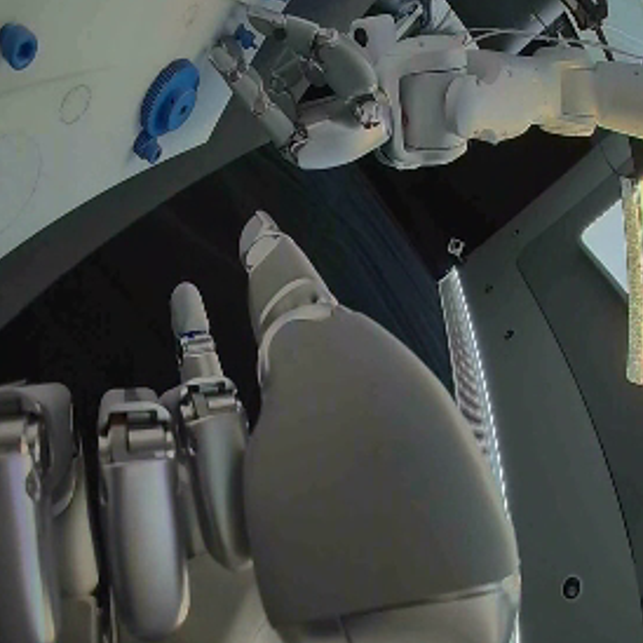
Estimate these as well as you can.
Between pixel [181, 31] and pixel [221, 31], the one that comes first in depth is pixel [181, 31].
Between pixel [52, 62] and pixel [24, 163], the lens is nearest to pixel [52, 62].
Of the two, pixel [181, 144] and pixel [55, 50], the one nearest the camera is pixel [55, 50].
